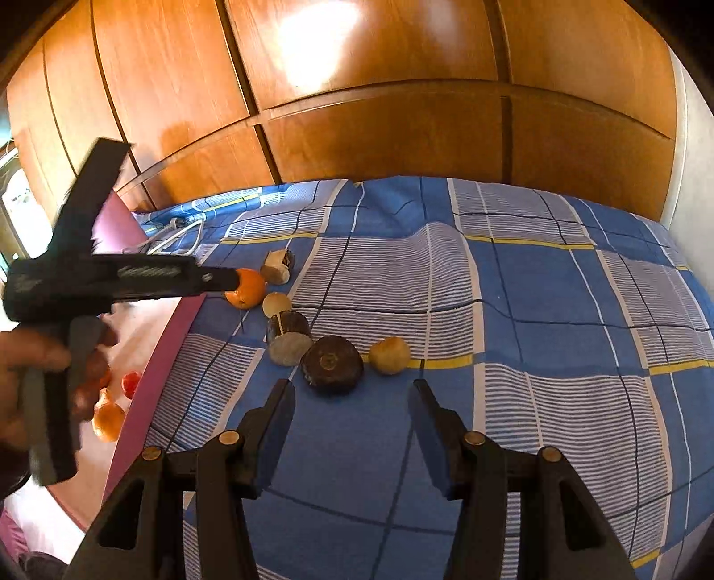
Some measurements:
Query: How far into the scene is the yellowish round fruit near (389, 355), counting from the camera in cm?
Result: 17.2 centimeters.
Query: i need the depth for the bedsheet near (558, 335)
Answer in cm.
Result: 16.9 centimeters.
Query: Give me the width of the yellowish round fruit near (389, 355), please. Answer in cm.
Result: 2.7 centimeters.
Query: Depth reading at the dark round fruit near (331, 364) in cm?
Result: 17.5 centimeters.
